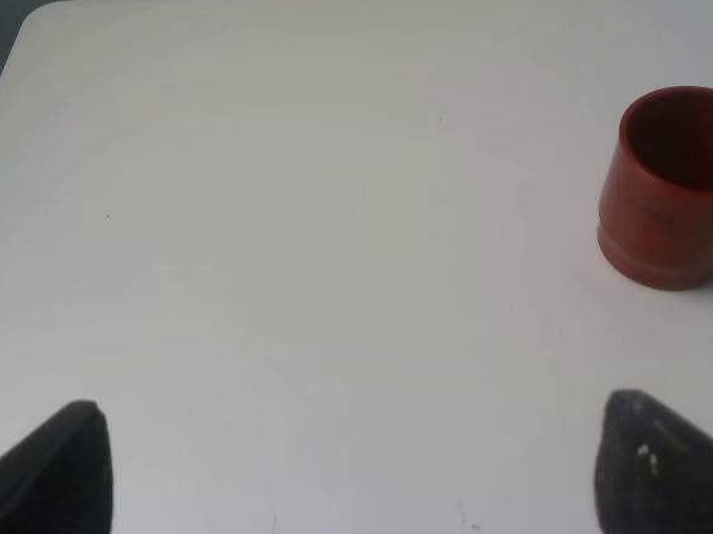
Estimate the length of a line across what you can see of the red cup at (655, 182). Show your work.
Actual span ≈ 11.1 cm
Edges: (655, 91), (655, 287)
Span in the image = 287 − 91 = 196 px
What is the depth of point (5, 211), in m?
0.518
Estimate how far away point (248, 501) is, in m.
0.374
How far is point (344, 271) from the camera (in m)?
0.459
